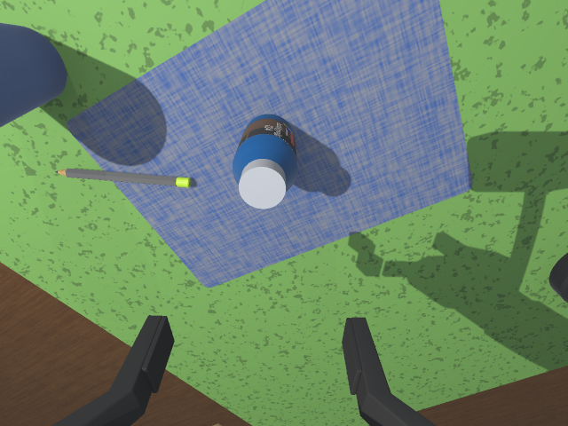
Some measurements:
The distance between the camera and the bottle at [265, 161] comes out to 19.5 centimeters.
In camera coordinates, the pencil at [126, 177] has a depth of 28.5 centimeters.
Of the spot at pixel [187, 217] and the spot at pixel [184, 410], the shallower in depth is the spot at pixel [187, 217].
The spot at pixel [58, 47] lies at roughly 23.8 centimeters from the camera.
